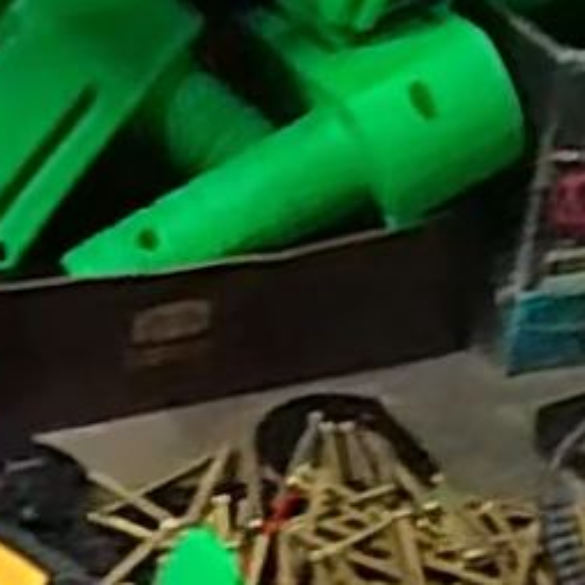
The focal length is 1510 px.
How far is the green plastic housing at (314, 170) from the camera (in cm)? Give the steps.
Opposite edges: (61, 260), (524, 123)
True span ≈ 15.8 cm
Span in the image = √((524 - 61)² + (260 - 123)²) = 483 px
Distance from the camera = focal length × true span / span in the image = 1510 × 15.8 / 483 = 49.4 cm
